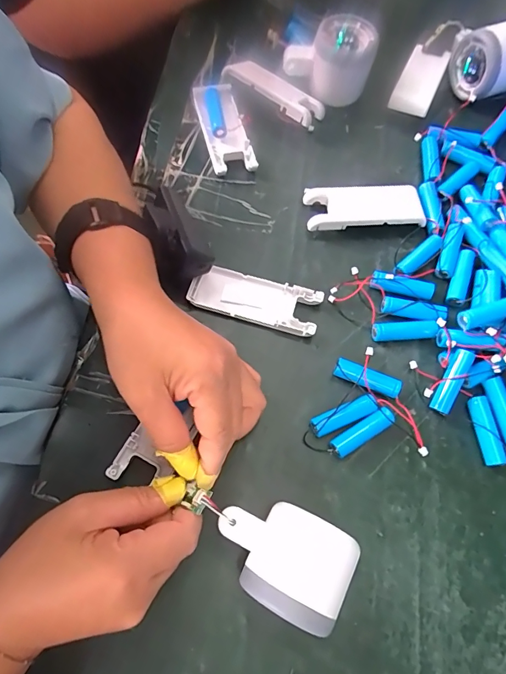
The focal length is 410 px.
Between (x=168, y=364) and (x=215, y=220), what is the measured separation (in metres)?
0.183

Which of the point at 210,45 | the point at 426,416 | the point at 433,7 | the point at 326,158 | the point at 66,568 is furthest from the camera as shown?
the point at 433,7

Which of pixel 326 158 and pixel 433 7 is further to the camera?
pixel 433 7

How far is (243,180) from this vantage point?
38.8 cm

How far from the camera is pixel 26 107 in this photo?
26.3 centimetres

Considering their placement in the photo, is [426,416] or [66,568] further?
[426,416]

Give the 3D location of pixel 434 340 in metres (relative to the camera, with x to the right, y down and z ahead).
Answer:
(0.147, 0.003, 0.331)

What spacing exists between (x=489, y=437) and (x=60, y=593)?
293 mm

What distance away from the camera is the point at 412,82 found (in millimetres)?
411

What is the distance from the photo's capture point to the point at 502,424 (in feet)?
0.983

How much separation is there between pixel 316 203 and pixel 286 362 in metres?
0.153

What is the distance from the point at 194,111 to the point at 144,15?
0.579 feet

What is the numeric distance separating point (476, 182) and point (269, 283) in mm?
221

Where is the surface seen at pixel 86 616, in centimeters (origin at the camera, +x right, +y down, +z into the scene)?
(-8.6, 14.4, 20.2)

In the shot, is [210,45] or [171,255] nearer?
[171,255]

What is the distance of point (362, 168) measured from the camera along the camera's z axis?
1.293 ft

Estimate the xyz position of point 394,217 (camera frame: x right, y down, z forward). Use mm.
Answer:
(121, -103, 355)

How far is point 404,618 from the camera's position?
26.0 centimetres

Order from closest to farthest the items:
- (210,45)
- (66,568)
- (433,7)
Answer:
(66,568) → (210,45) → (433,7)

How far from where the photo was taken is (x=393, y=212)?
1.162ft

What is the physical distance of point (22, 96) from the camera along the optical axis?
10.28 inches

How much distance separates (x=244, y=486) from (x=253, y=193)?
0.259 metres

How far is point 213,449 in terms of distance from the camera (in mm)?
241
